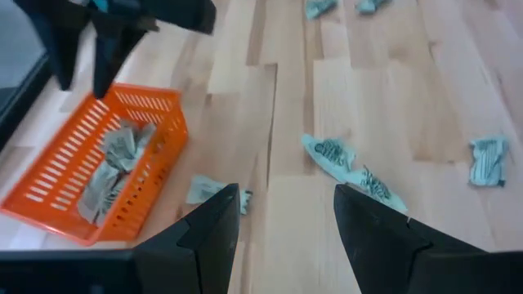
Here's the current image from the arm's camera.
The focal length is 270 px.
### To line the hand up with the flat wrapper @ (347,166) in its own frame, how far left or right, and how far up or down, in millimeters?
65 mm right, then 40 mm down

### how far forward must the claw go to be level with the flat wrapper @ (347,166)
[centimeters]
~12.2 cm

